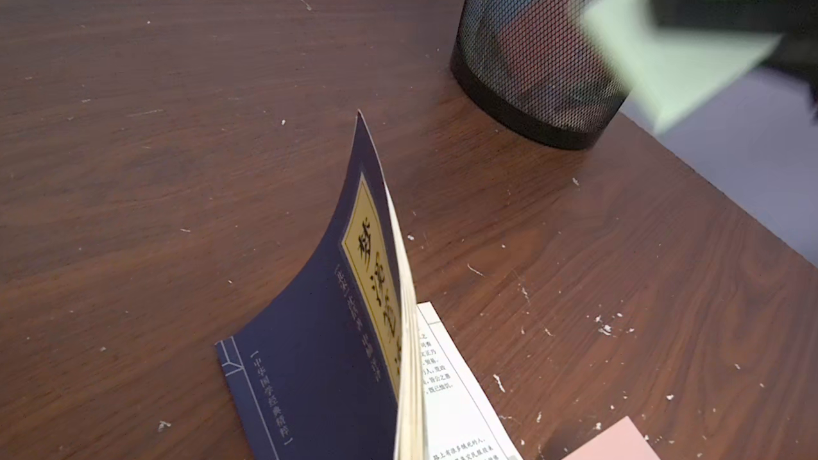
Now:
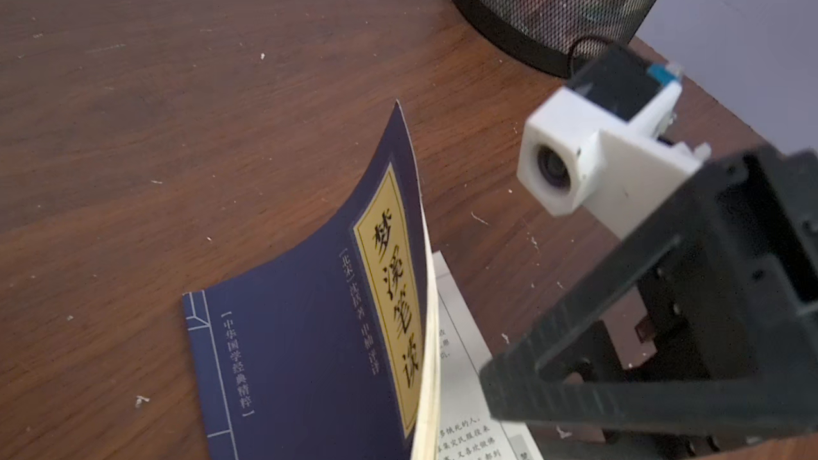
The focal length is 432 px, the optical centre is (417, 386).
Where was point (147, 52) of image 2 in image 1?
[182, 116]
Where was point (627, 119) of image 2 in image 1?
moved
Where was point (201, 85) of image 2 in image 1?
[228, 146]
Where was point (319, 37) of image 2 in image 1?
[333, 106]
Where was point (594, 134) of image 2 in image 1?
moved
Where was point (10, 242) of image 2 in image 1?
[53, 280]
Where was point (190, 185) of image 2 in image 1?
[215, 233]
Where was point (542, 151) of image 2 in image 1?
moved
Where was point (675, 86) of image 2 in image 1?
moved
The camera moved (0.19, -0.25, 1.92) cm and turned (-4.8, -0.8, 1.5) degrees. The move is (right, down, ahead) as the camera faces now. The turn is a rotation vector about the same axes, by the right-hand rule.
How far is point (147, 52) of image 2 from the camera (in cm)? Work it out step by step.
In image 1: (182, 116)
Lens distortion: small, but non-square pixels can throw off triangulation
Depth by eye ≈ 25.4 cm
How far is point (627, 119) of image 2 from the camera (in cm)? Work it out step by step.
In image 1: it moved, so can't triangulate
Depth by eye ≈ 15.6 cm
